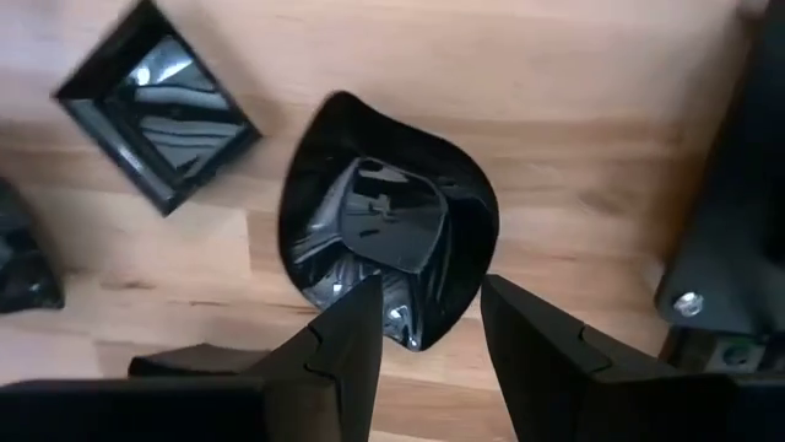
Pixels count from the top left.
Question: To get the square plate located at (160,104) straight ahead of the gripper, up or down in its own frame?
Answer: up

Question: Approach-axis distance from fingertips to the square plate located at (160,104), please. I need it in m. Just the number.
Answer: 0.077

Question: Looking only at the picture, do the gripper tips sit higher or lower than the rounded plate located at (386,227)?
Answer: Lower

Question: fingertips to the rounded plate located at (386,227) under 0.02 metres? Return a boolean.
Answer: False

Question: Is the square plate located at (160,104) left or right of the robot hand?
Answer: left

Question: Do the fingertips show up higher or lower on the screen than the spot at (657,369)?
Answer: Higher

